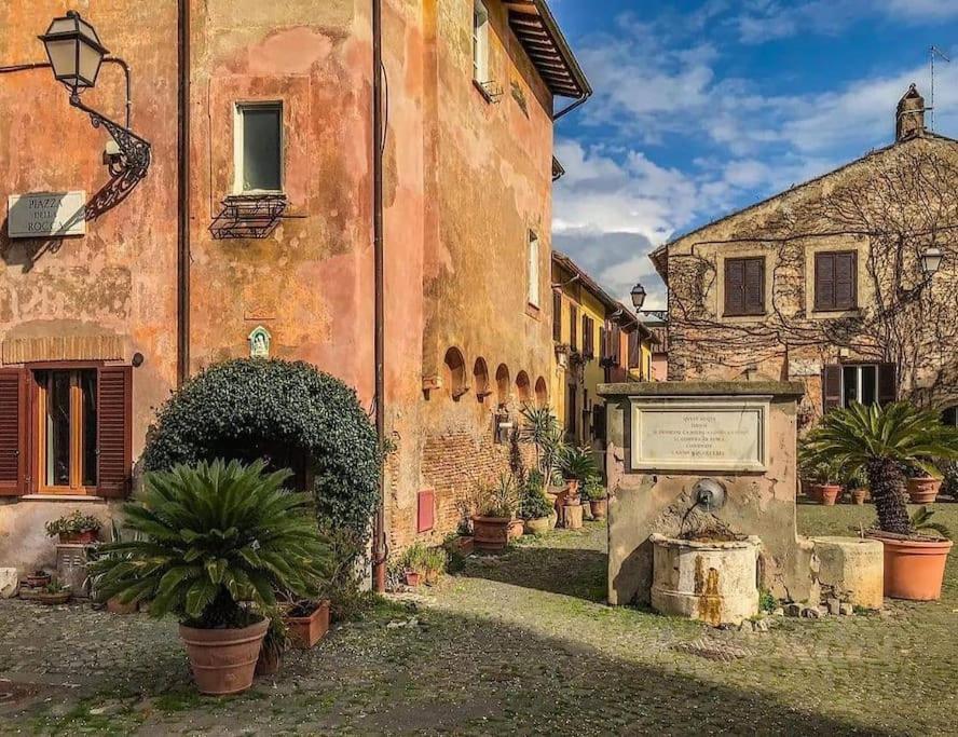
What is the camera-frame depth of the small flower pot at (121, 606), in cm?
955.5
